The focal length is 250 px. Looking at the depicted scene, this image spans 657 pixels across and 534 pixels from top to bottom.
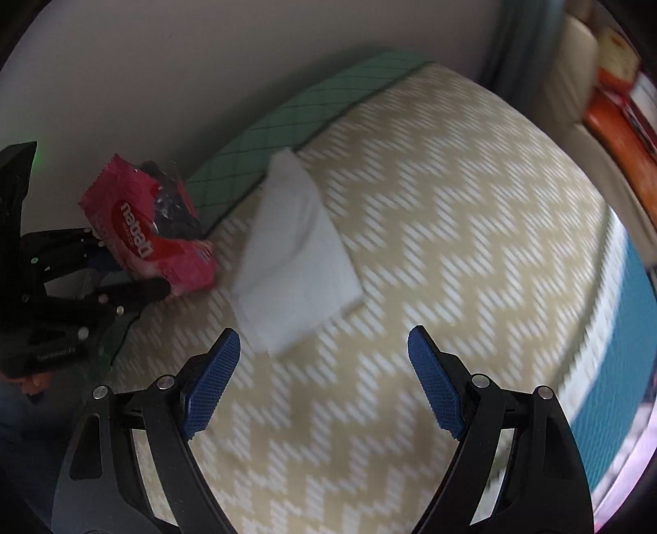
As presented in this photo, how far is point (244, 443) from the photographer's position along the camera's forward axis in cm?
16.3

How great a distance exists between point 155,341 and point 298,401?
0.501 feet

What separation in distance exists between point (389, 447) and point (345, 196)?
0.701 feet

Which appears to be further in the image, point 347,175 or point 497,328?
point 347,175

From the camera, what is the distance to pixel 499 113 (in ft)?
0.777

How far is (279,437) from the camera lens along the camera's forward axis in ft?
0.533

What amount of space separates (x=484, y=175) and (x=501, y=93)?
0.746 metres

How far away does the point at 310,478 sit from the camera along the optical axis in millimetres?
147

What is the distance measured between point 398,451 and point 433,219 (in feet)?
0.637

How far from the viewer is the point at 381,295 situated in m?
0.190

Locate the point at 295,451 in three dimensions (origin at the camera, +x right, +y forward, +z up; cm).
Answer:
(-2.3, 15.7, -14.6)

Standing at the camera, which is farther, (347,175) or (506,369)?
(347,175)

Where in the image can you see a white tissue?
(296, 255)

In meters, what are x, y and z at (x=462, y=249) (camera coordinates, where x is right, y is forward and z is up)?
(0.118, 0.192, 0.014)

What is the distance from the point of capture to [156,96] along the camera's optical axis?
0.218 m

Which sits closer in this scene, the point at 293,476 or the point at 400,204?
the point at 293,476

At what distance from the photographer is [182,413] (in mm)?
60

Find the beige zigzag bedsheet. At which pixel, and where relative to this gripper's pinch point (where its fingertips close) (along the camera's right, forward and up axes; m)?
(452, 230), offset (0.110, 0.069, 0.067)

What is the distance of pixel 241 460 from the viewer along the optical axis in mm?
157
